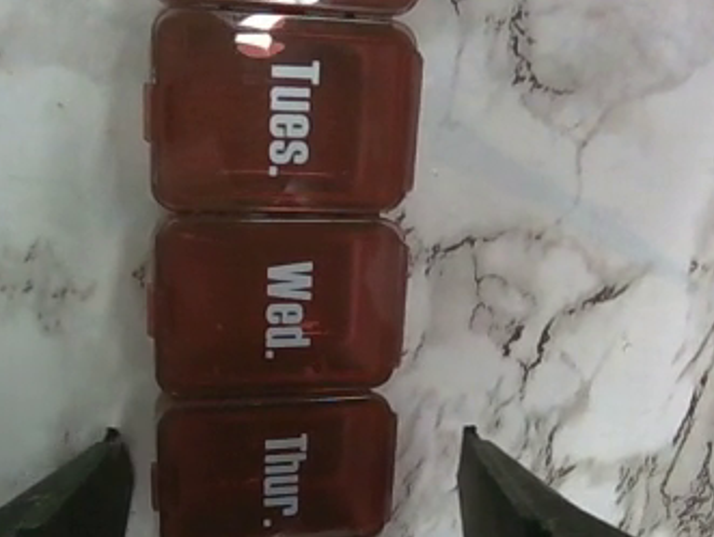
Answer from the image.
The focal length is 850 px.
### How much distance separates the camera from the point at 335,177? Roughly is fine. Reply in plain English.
From the lens, the point at 335,177 is about 13 centimetres away.

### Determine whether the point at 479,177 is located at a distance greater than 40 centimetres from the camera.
No

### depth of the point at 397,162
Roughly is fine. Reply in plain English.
The point at 397,162 lies at roughly 13 centimetres from the camera.

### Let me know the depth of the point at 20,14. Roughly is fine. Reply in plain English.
The camera sees the point at 20,14 at a depth of 13 centimetres.

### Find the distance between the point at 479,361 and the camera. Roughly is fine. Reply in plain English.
The camera is separated from the point at 479,361 by 17 centimetres.

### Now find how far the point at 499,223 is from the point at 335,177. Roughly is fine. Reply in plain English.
The point at 335,177 and the point at 499,223 sit about 5 centimetres from each other.

